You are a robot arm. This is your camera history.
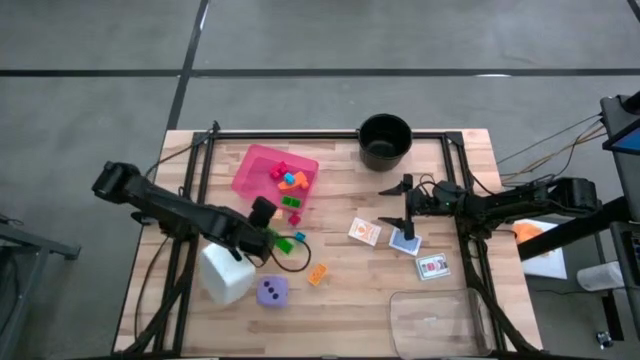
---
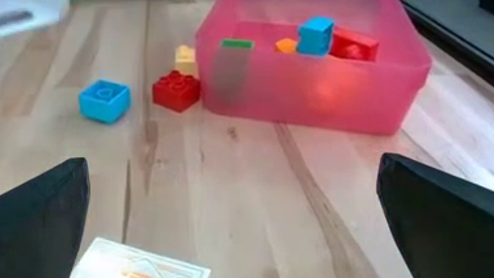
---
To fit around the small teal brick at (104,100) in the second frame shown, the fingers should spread 4.3 centimeters.
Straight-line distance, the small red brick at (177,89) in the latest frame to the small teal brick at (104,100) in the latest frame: 6.3 centimeters.
